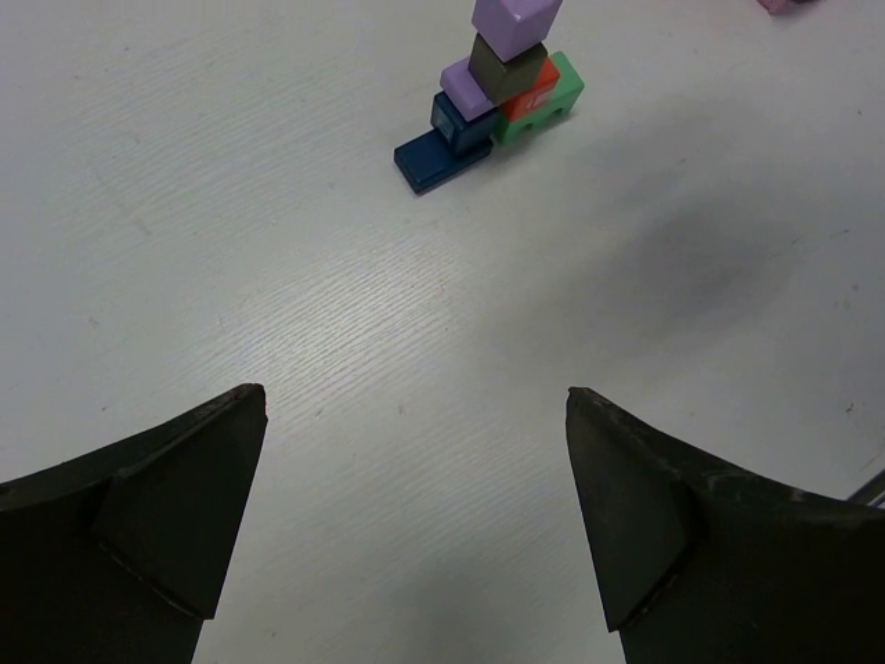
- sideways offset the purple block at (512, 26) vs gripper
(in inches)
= right: 1.7
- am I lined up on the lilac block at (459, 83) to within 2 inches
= Yes
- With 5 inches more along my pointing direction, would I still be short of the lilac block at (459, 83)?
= Yes
